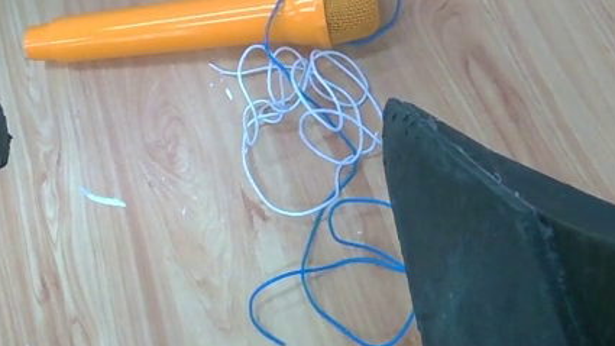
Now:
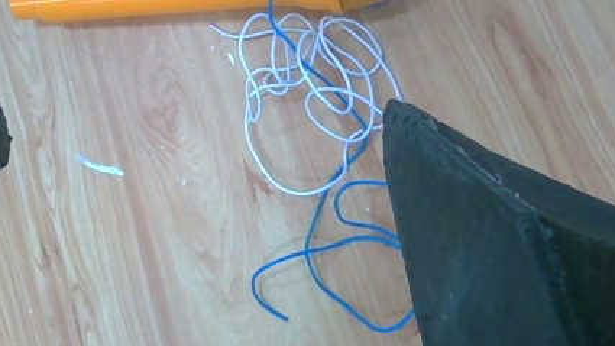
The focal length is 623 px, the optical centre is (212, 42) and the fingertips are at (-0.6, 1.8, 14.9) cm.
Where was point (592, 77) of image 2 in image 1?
[559, 103]
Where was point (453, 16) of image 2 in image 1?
[431, 52]
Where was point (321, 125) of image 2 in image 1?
[315, 148]
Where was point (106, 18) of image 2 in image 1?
[113, 57]
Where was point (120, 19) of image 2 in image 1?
[126, 59]
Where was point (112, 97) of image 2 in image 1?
[116, 132]
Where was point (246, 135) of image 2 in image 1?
[243, 163]
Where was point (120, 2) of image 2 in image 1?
[127, 41]
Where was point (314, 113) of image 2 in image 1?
[308, 137]
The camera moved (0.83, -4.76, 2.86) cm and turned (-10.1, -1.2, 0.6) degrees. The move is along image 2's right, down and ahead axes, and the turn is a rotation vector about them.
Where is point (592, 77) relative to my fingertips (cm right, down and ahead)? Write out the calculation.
Same point in image 1: (559, 103)
Lens distortion: small
Corrected for the turn = (559, 103) rotated by (10.1, 1.2, -0.6) degrees = (576, -11)
Shift in y = -11 − 77 = -88 px
Pixels from centre = -11 − 42 = -53 px
Depth = (focal length × move down − pixels from centre × move ahead) / shift = (623 × (-4.76) − (-53) × 2.86) / (-88) = (-2965.48 − (-151.58)) / (-88) = -2813.9 / (-88) = 32.0 cm
Right of the camera ≈ 19.7 cm
Down from the camera ≈ 1.8 cm
Offset = (right, down, depth) − fingertips = (19.7, 1.8, 32.0) − (-0.6, 1.8, 14.9) = (20.3, 0.0, 17.1) cm
Between the fingers? no
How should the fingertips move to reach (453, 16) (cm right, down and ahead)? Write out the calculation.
Same point in image 1: (431, 52)
Lens distortion: small
Corrected for the turn = (431, 52) rotated by (10.1, 1.2, -0.6) degrees = (448, -61)
Shift in y = -61 − 16 = -77 px
Pixels from centre = -61 − 42 = -103 px
Depth = (focal length × move down − pixels from centre × move ahead) / shift = (623 × (-4.76) − (-103) × 2.86) / (-77) = (-2965.48 − (-294.58)) / (-77) = -2670.9 / (-77) = 34.7 cm
Right of the camera = (x − centre x) × depth / focal length = (453 − 212) × 34.7 / 623 = 13.4 cm
Down from the camera = (y − centre y) × depth / focal length = (16 − 42) × 34.7 / 623 = -1.4 cm
Offset = (right, down, depth) − fingertips = (13.4, -1.4, 34.7) − (-0.6, 1.8, 14.9) = (14.0, -3.2, 19.8) cm
Between the fingers? no
